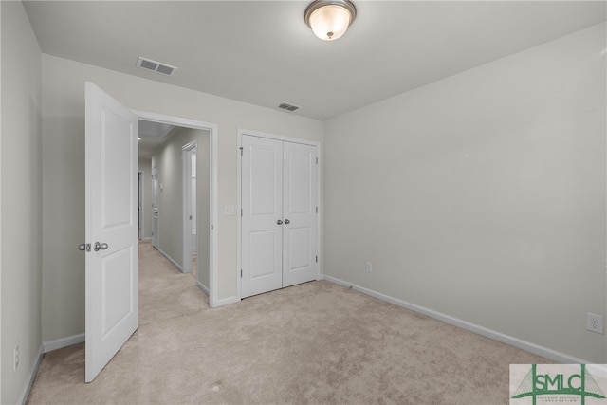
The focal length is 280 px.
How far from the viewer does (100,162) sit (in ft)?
6.66

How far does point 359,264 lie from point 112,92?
3.34m

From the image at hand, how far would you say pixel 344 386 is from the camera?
186cm

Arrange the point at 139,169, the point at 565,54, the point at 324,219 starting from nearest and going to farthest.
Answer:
1. the point at 565,54
2. the point at 324,219
3. the point at 139,169

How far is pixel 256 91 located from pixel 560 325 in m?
3.45

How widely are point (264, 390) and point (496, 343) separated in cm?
200

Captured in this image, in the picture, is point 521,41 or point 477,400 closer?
point 477,400

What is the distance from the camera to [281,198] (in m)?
3.89

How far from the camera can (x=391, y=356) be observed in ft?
7.27

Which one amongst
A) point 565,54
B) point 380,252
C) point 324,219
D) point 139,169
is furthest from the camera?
point 139,169

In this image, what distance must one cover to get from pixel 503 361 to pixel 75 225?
3638 millimetres

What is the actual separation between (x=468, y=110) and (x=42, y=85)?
3699 millimetres

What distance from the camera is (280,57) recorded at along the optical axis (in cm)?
239

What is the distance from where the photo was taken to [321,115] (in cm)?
400

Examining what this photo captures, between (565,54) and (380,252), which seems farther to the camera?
(380,252)

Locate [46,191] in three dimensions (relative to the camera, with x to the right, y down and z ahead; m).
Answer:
(-2.10, -0.09, 2.31)

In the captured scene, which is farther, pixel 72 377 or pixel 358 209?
pixel 358 209

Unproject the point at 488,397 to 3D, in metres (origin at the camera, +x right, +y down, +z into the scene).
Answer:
(1.16, 1.22, 1.76)

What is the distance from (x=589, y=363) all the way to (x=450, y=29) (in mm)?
2598

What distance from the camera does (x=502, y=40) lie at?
214cm

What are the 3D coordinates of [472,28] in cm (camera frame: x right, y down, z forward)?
(120, -123, 199)

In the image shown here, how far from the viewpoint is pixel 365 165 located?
3.67 meters

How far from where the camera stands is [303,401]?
5.67 ft
